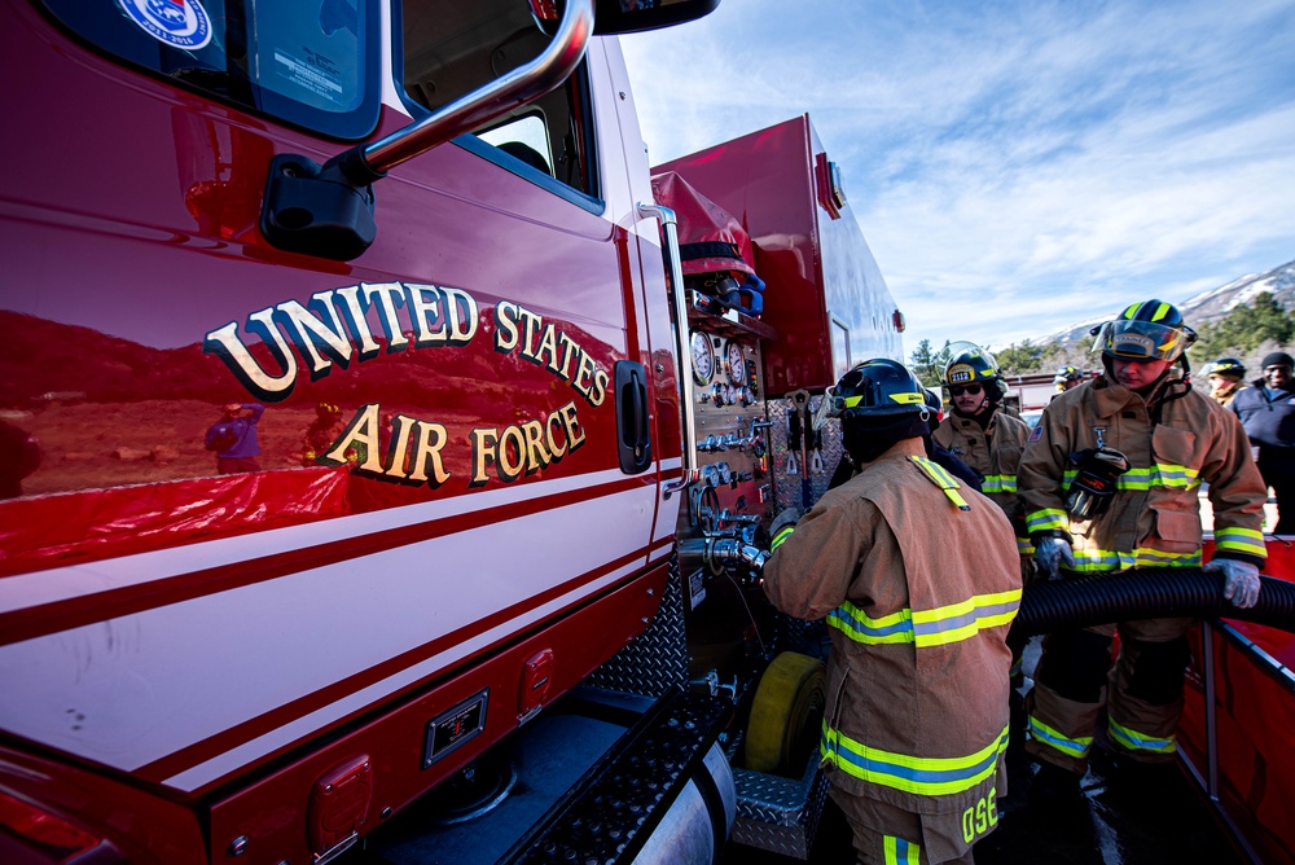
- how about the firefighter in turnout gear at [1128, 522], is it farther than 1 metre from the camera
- yes
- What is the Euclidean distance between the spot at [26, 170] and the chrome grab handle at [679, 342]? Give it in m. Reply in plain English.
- I get 1.45 metres.
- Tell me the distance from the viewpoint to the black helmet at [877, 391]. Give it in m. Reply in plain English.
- The black helmet at [877, 391] sits about 2.08 metres away.
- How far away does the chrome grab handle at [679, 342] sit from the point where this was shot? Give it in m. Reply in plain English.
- Around 2.10 metres.
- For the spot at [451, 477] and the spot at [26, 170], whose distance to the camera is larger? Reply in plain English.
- Farther: the spot at [451, 477]
